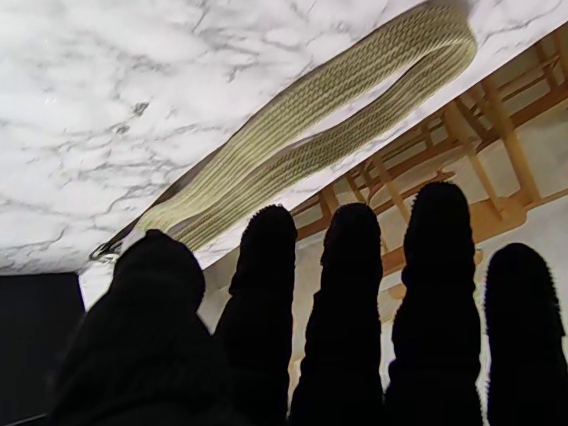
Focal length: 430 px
Measured from the camera, the spot at (256, 28) is twenty-seven centimetres away.
Looking through the camera, the spot at (433, 135) is about sixty-four centimetres away.
Subtracting the depth of the spot at (303, 155) from that of the spot at (529, 130) gives seventeen centimetres.
As far as I can tell, the spot at (388, 68) is thirty centimetres from the camera.
From the lens, the spot at (5, 419) is about forty-one centimetres away.
